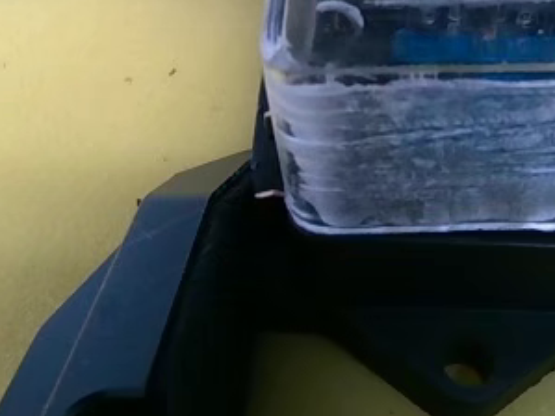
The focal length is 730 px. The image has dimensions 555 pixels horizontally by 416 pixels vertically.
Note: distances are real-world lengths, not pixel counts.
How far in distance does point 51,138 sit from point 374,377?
0.196 feet

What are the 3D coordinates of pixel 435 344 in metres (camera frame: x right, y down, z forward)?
(0.017, 0.014, 0.079)

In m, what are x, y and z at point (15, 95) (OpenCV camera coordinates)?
(-0.040, -0.018, 0.118)

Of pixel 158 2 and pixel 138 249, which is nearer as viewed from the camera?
pixel 138 249

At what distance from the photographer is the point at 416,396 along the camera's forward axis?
0.081 m

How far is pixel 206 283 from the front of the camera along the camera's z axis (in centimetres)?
7.0

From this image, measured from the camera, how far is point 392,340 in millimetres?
79

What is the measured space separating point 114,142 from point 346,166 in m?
0.054

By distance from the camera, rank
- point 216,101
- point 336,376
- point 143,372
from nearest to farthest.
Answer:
point 143,372 → point 336,376 → point 216,101

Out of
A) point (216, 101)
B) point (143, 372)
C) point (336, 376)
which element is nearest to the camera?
point (143, 372)

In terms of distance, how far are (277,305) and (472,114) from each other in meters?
0.035

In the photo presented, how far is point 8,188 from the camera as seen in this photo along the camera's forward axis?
0.108m

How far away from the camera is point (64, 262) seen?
10.1 centimetres

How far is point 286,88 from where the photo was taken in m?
0.060

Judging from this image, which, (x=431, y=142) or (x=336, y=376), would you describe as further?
(x=336, y=376)

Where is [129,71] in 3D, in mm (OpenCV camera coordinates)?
(-23, -22, 119)

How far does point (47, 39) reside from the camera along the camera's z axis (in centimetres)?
12.5

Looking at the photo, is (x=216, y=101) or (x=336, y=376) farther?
(x=216, y=101)

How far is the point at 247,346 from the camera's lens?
8.5 cm

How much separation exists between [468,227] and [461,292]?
0.010 meters

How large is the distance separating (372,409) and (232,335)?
19 mm

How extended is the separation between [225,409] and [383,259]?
0.070 feet

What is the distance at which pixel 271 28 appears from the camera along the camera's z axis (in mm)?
61
